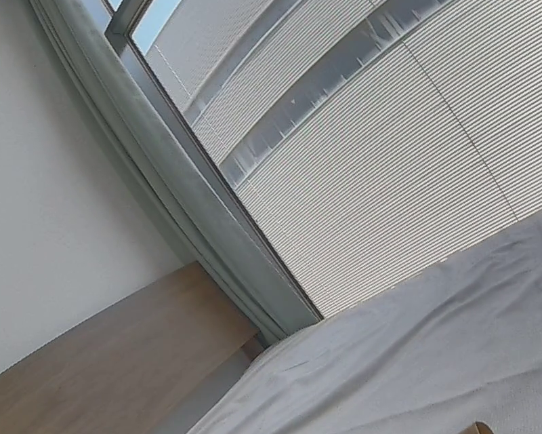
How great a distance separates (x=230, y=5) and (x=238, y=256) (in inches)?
37.06

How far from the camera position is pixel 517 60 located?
812mm

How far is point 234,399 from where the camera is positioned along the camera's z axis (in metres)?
0.939

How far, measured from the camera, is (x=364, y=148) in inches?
43.89

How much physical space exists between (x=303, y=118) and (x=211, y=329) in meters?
0.814

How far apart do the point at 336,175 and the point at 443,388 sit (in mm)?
928

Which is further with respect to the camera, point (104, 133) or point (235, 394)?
point (104, 133)

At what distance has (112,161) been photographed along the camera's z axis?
1575 millimetres

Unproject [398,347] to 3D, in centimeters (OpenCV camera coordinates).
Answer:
(20.2, 20.7, 51.4)

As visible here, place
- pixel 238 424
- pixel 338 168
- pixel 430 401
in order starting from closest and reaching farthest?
pixel 430 401 < pixel 238 424 < pixel 338 168

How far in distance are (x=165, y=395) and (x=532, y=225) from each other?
1143 mm

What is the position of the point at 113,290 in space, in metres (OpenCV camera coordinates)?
(-0.573, 0.235, 1.245)

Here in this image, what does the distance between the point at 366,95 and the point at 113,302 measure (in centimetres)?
107.7

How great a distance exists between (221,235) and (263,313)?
0.332 metres

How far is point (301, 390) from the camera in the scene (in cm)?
64.4

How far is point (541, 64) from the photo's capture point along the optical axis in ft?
2.543

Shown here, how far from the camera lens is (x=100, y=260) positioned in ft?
4.233

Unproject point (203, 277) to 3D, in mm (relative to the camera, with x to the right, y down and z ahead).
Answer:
(-274, 233, 1424)

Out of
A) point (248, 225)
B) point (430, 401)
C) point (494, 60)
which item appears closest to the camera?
point (430, 401)

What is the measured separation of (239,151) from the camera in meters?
1.417

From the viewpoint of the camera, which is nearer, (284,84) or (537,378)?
(537,378)

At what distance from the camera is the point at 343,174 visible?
1.176 metres

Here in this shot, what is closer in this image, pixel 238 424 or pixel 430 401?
pixel 430 401
